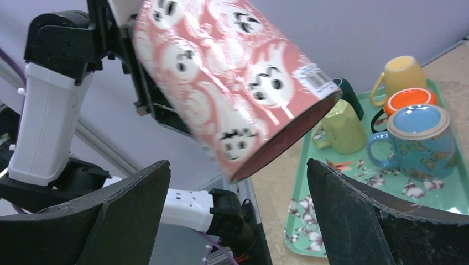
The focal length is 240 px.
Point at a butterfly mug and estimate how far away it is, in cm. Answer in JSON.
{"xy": [419, 135], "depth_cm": 36.1}
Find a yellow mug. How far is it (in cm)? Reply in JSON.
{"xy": [402, 75], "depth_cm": 50.2}
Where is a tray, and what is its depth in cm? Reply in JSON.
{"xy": [440, 194], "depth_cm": 39.1}
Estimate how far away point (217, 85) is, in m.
0.125
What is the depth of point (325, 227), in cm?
11.7
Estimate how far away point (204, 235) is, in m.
0.483
